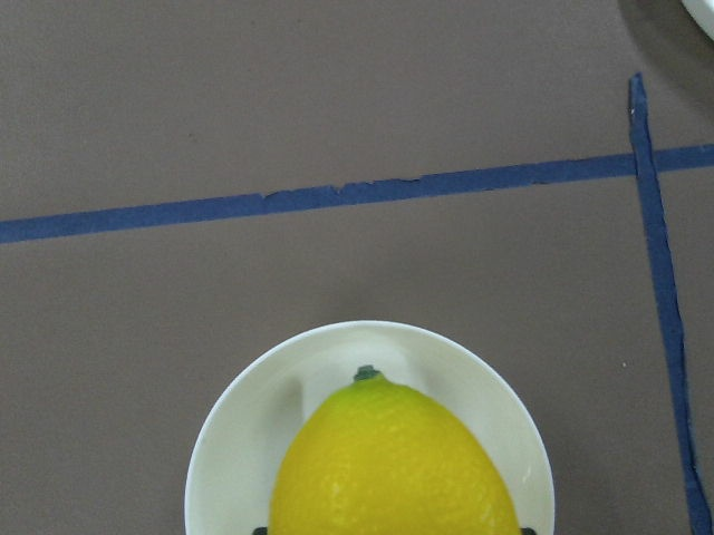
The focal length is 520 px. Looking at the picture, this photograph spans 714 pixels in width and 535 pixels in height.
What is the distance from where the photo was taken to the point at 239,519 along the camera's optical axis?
0.625 feet

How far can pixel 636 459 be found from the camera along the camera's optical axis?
20.9cm

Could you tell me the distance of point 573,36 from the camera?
22.8 cm

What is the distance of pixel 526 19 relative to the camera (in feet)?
0.753

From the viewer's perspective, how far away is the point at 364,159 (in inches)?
8.87

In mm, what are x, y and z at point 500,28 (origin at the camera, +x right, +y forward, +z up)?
(64, 229, 107)

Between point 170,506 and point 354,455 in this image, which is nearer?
point 354,455

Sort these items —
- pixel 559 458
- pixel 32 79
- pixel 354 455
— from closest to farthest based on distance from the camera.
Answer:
pixel 354 455, pixel 559 458, pixel 32 79

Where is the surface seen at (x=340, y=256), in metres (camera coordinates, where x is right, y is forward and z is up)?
(-0.007, 0.222, 0.006)

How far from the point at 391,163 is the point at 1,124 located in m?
0.175

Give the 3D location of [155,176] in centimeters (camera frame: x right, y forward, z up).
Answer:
(-8.8, 22.7, 4.1)

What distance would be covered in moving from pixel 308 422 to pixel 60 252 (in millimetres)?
136

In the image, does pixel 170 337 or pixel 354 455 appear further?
pixel 170 337

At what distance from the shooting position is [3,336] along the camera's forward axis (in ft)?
0.730

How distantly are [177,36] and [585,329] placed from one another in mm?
219

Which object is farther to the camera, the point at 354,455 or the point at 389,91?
the point at 389,91

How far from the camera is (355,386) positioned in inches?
7.16

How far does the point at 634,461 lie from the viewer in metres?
0.209

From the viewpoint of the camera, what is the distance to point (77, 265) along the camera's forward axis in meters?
0.224

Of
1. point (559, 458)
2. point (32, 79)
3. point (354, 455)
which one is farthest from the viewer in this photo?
point (32, 79)

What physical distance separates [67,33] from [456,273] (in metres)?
0.205

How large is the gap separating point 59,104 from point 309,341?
160 millimetres

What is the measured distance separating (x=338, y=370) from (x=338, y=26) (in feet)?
0.496
